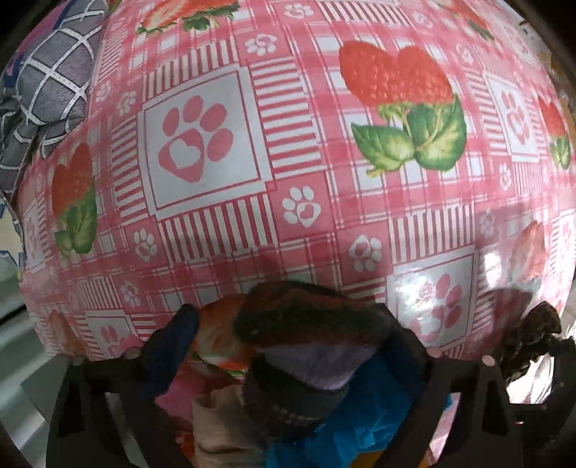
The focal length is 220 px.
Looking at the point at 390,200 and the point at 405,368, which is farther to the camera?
the point at 390,200

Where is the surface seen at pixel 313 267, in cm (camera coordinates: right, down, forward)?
(1.3, 1.0, 9.8)

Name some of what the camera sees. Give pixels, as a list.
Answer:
- grey checked cloth [47,90]
- leopard-print cloth [533,335]

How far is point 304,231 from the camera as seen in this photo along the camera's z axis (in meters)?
0.10

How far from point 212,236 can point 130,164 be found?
0.07 meters

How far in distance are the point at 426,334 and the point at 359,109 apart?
124 millimetres

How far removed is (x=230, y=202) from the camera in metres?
0.10

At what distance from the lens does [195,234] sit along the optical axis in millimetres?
99

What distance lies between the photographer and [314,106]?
0.08 meters

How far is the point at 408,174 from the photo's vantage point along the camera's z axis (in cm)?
8.7

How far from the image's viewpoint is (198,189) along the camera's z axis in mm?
95

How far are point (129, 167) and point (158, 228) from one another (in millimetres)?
40

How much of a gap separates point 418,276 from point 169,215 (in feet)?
0.42

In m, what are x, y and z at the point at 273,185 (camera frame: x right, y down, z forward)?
(-0.004, -0.026, 0.093)

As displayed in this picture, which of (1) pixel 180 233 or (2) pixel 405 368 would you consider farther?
(1) pixel 180 233

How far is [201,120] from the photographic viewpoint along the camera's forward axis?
0.290 feet

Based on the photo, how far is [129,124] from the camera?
0.09m
